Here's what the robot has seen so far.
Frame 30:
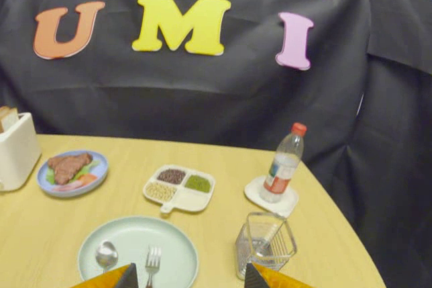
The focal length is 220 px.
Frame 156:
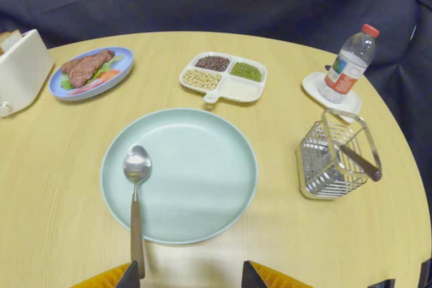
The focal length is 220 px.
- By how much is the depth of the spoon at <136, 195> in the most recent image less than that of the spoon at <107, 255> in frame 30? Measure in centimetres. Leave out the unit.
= 7.2
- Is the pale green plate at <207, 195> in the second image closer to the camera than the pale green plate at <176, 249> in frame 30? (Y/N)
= Y
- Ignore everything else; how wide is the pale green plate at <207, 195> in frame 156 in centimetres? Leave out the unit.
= 20.5
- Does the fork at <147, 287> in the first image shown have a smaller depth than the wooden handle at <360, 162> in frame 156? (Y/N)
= N
